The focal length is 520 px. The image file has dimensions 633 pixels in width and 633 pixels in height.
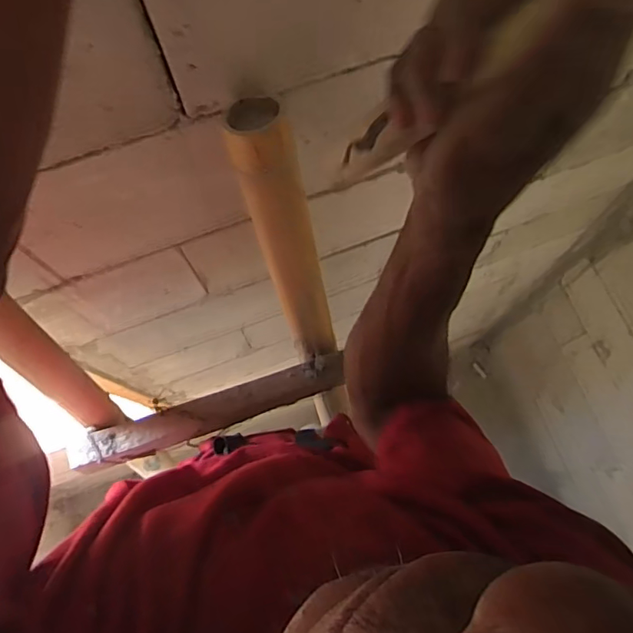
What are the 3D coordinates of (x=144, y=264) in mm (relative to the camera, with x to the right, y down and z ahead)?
(-225, -68, 676)

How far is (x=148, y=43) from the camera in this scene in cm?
38.1

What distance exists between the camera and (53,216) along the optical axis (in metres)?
0.52

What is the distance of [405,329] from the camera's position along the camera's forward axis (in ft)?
1.13

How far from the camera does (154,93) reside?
423 millimetres

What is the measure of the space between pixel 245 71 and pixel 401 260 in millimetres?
238

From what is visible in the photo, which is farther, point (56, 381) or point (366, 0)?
point (56, 381)

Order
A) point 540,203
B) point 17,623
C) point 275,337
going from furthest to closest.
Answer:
1. point 275,337
2. point 540,203
3. point 17,623

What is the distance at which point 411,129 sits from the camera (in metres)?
0.24

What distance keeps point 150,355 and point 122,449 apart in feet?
1.11

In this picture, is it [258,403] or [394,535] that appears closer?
[394,535]

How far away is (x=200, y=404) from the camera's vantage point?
0.72 meters

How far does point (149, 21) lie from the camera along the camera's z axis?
366mm

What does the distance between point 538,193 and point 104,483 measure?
38.09 inches

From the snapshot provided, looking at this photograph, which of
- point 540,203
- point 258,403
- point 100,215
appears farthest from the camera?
point 540,203

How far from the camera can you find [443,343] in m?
0.40

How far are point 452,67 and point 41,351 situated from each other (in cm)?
52.6

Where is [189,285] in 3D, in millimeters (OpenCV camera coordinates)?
(-192, -47, 781)

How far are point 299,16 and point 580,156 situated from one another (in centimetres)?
69.4

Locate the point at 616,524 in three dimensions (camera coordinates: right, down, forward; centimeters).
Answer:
(114.7, 79.4, 197.2)

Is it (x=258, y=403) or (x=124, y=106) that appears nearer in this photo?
(x=124, y=106)

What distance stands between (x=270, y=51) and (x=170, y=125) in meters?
0.11

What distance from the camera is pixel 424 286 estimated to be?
30.7cm
